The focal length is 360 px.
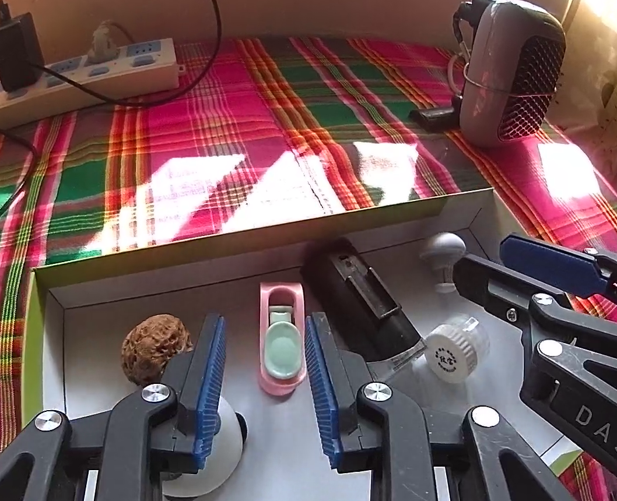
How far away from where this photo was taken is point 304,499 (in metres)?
0.115

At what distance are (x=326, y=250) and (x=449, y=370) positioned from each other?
0.256 ft

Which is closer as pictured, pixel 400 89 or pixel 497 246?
pixel 497 246

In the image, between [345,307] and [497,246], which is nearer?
[345,307]

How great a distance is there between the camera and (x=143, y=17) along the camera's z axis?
0.997 ft

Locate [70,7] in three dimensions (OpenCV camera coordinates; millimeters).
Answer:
(-250, -264, 257)

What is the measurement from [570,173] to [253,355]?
35.0cm

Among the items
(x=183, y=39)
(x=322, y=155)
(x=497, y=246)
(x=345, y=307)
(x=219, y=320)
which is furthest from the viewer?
(x=183, y=39)

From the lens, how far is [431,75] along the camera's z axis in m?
0.367

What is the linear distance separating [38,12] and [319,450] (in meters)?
0.463

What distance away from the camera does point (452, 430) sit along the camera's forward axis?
0.073 m

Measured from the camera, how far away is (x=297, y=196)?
21.1cm

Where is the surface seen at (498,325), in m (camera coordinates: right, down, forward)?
(0.105, 0.041, 0.174)

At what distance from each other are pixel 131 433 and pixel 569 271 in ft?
0.550

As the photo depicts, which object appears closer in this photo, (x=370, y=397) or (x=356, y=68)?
(x=370, y=397)

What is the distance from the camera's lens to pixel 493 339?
16.9 cm

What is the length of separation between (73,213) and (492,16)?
1.039 ft

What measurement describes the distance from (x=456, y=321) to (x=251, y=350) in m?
0.090

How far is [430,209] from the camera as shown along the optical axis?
179 mm

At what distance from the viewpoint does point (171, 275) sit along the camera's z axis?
0.488 feet

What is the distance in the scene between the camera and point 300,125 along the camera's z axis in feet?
0.854

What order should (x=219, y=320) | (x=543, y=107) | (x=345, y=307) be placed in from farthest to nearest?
(x=543, y=107), (x=345, y=307), (x=219, y=320)

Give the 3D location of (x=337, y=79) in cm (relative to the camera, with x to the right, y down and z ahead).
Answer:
(3.2, -16.4, 31.9)
